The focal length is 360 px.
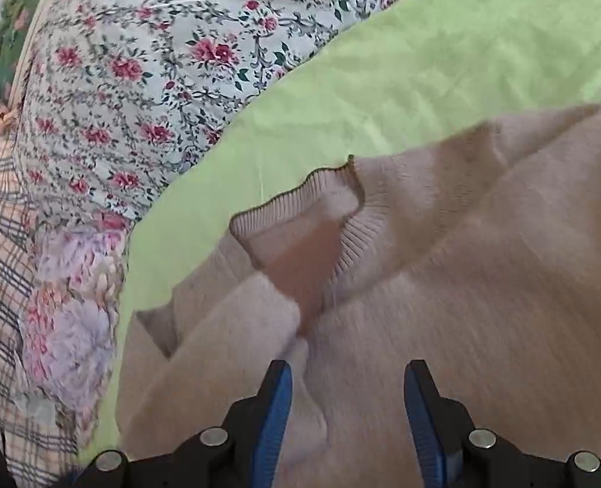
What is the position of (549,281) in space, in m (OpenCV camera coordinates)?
(0.101, 0.013, 0.123)

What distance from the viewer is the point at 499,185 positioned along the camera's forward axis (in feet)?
0.53

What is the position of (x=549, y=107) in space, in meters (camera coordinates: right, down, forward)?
(0.140, -0.084, 0.163)

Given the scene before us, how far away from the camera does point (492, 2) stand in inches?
8.41

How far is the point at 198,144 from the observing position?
0.50 meters

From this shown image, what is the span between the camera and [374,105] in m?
0.28

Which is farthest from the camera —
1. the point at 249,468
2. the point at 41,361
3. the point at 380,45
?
the point at 41,361

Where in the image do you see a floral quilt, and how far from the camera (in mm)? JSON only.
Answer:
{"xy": [186, 26], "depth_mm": 344}

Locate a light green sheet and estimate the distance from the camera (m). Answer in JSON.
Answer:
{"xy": [556, 31], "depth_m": 0.169}

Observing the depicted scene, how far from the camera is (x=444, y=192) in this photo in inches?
8.10

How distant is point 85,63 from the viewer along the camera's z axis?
1.224ft

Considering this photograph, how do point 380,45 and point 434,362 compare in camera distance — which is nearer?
point 434,362

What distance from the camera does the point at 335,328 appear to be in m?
0.22

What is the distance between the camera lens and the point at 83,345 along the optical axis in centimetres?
55.9

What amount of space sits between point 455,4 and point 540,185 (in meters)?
0.20

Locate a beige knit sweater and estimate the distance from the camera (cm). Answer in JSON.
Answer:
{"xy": [515, 301], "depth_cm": 13.4}

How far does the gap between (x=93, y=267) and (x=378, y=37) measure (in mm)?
599

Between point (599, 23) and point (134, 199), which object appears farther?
point (134, 199)

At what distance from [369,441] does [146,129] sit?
0.46 metres

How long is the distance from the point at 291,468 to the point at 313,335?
0.285 ft
